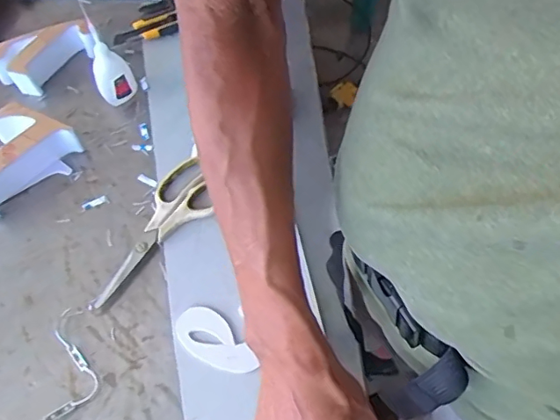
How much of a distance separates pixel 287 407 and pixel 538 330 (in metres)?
0.17

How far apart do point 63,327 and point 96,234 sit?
0.337 ft

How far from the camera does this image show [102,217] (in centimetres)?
57.6

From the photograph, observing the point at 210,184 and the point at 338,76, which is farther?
the point at 338,76

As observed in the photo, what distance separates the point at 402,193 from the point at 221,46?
0.465 ft

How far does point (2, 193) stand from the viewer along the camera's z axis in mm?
579

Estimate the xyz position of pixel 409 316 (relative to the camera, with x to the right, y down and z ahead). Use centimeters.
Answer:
(7.8, 6.5, 32.4)

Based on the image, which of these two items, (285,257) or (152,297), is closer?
(285,257)

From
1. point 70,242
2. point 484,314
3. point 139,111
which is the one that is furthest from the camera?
point 139,111

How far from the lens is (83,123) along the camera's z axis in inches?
25.20

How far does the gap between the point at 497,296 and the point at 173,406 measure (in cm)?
32.1

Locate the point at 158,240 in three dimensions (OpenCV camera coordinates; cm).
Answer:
(-12.6, 3.1, 55.2)

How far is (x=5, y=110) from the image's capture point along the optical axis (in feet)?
1.96

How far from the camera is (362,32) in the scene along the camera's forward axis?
1.70m

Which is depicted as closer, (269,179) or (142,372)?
(269,179)

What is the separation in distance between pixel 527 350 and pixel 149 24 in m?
0.61

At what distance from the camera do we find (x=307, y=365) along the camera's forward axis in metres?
0.35

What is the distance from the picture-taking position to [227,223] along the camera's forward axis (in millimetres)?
358

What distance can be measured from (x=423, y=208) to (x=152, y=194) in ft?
1.26

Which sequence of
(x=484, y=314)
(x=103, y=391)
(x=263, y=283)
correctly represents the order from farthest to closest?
(x=103, y=391) → (x=263, y=283) → (x=484, y=314)

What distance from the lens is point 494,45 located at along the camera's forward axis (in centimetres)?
23.9

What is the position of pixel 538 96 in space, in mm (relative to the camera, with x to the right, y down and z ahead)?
(104, -46, 215)

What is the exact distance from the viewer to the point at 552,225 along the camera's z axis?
0.682 feet
